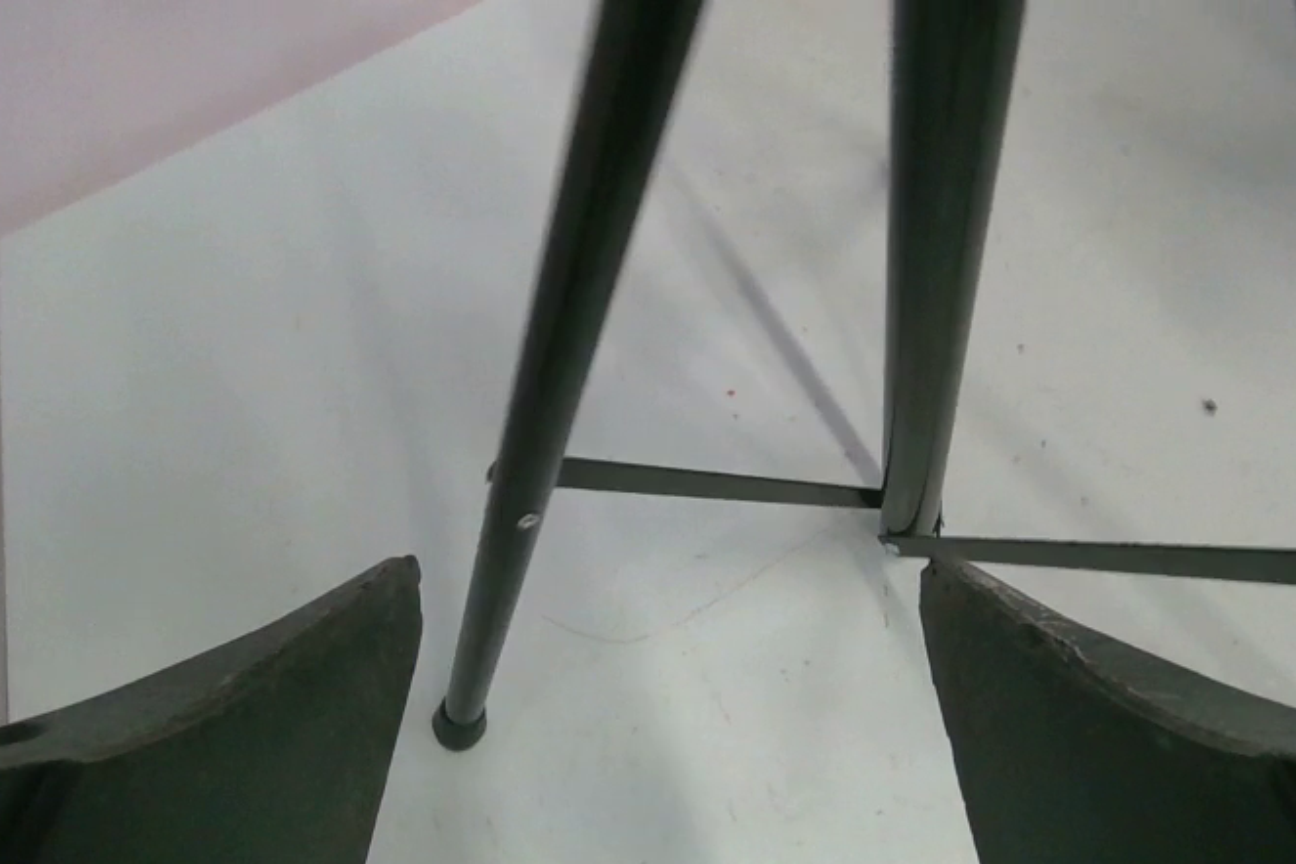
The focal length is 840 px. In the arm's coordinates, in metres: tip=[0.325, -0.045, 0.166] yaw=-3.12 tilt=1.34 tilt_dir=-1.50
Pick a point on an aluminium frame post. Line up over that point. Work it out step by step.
Aluminium frame post: pixel (526, 458)
Spot straight below the gripper: (779, 730)
Gap right in the image ≈ -0.028 m
Gap up in the image ≈ 0.026 m
Image right, in the arm's axes = (cos(yaw), sin(yaw)) = (cos(-3.12), sin(-3.12)) = (-1.000, -0.022)
Image up, in the arm's axes = (-sin(yaw), cos(yaw)) = (0.022, -1.000)
Move = gap right * image right + gap up * image up = -0.028 * (-1.000, -0.022) + 0.026 * (0.022, -1.000) = (0.029, -0.025) m
Goal = tip + move = (0.325, -0.045) + (0.029, -0.025) = (0.354, -0.070) m
Distance to move = sqrt(0.029^2 + (-0.025)^2) = 0.038 m
Lined up before the move (within 0.02 m)? 0.038 >= 0.02, so no
